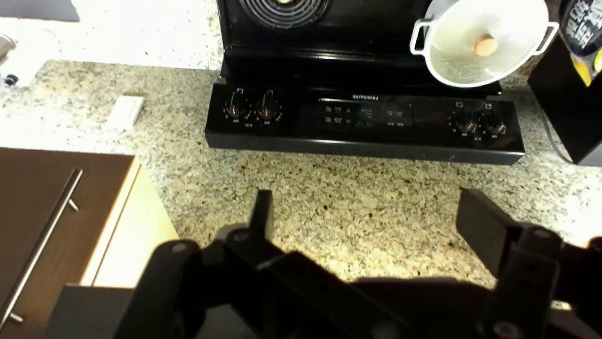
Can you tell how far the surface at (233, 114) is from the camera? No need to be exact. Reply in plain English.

83 cm.

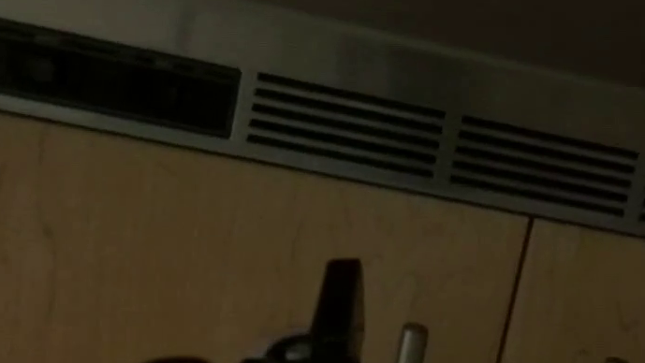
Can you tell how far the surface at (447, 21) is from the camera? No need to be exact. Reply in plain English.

27 cm.

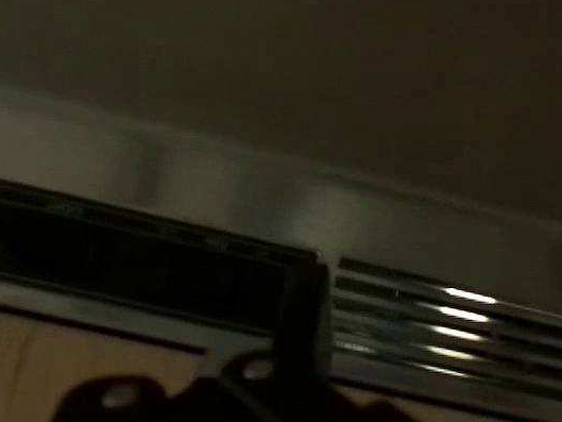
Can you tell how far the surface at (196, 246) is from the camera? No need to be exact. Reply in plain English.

25 cm.

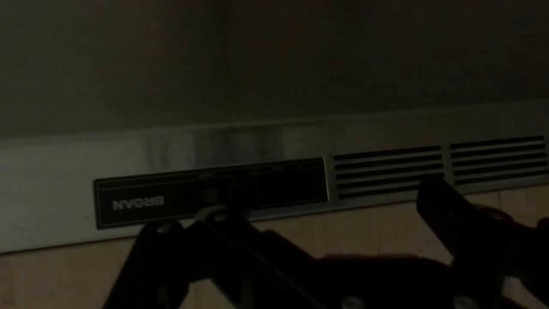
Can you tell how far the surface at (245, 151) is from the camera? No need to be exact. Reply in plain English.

20 cm.

